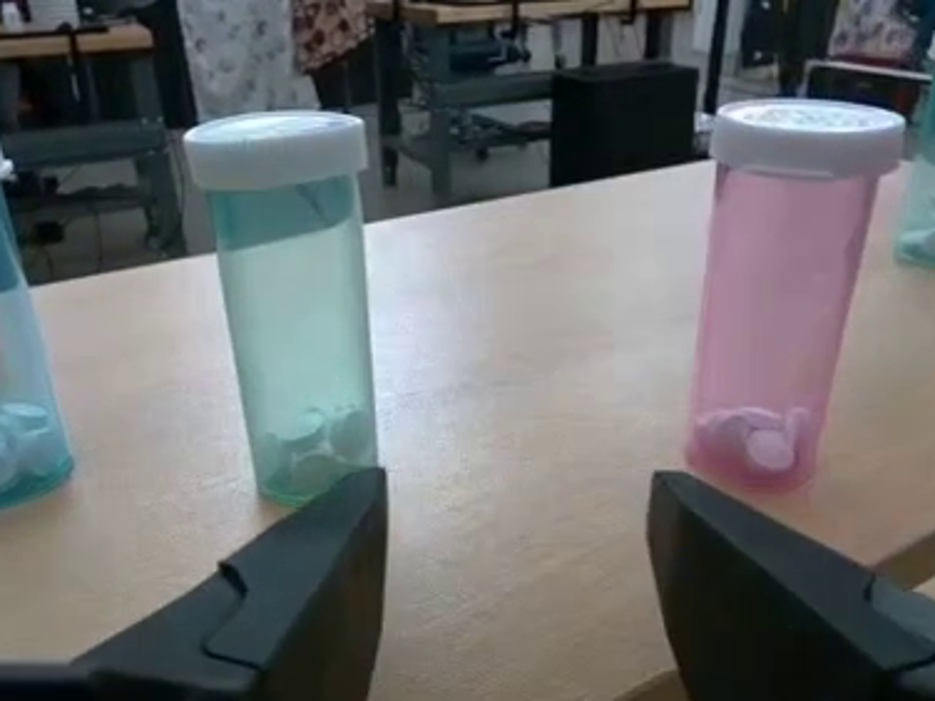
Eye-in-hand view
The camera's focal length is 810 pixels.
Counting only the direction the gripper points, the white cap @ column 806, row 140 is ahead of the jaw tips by 2.6 cm.
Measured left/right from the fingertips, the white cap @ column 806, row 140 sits 4.1 cm to the right.
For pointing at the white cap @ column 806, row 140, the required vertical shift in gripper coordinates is up.
